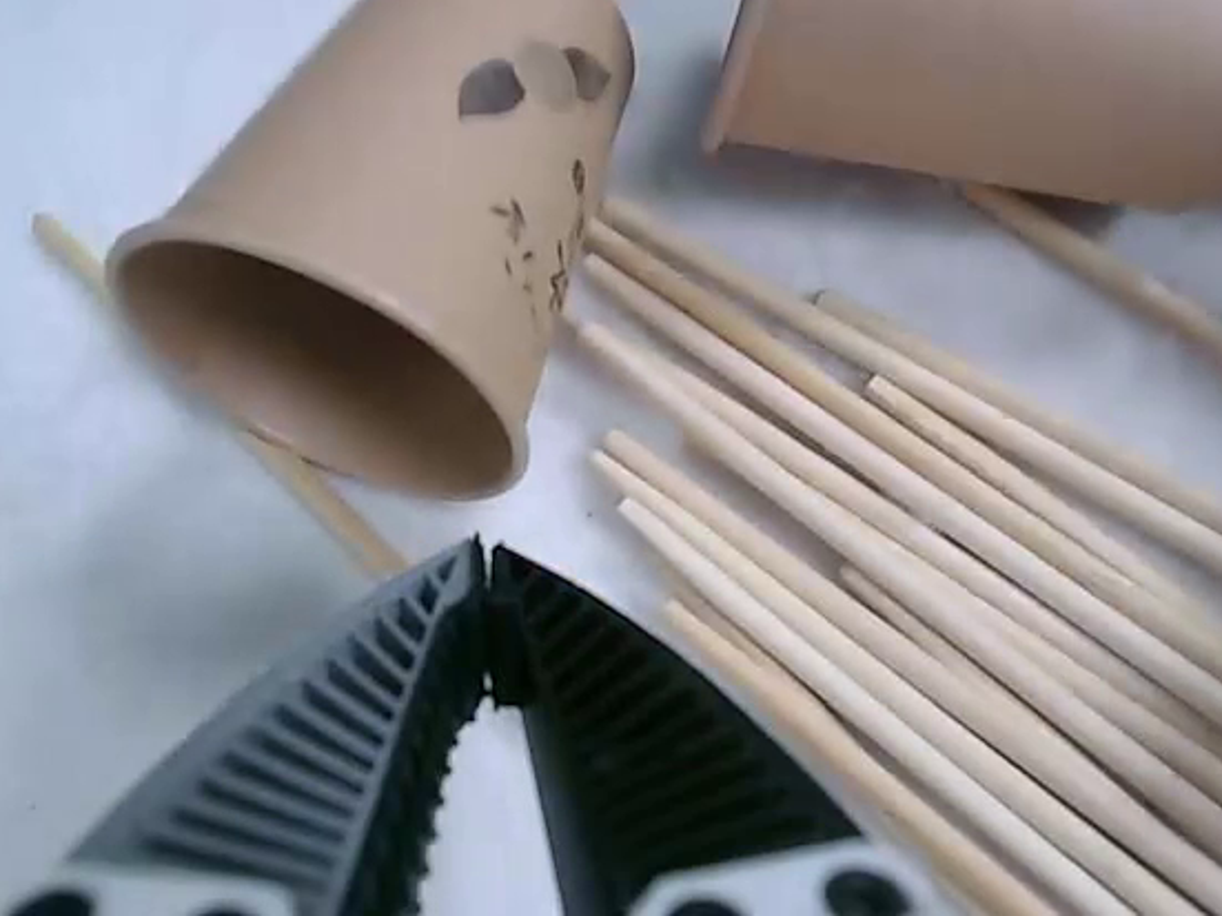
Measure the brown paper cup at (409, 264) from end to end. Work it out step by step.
Actual size: about 9.2 cm
Edge pixels: (249, 427), (629, 42)
Size in pixels = sqrt((629 - 249)^2 + (427 - 42)^2) = 541 px
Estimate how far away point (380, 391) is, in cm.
18.2
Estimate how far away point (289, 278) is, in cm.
18.2
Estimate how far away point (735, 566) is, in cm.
16.4
